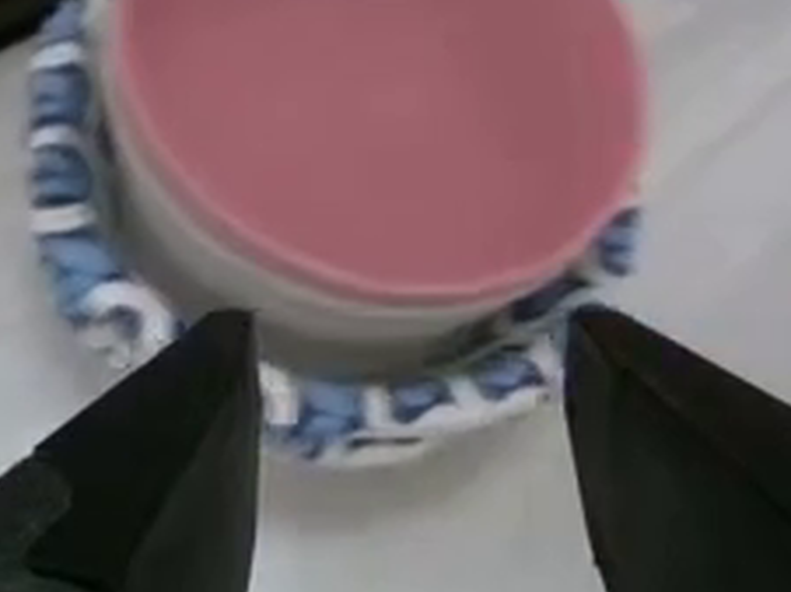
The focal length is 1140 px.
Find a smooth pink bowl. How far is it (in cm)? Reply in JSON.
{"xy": [372, 33], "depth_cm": 34.0}
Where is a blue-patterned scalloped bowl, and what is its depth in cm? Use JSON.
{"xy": [341, 422], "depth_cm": 29.1}
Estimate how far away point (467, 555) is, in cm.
34.5
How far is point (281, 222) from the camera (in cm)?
29.8
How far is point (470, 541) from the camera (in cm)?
34.8
